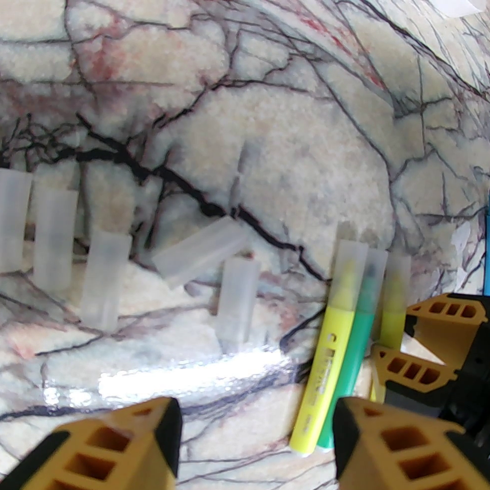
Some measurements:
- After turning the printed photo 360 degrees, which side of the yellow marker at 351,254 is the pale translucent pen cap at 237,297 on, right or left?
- Left
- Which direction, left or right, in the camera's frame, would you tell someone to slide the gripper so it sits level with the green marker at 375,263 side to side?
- Right
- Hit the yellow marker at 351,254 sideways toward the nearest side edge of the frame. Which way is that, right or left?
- Right
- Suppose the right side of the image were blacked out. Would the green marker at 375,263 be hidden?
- Yes
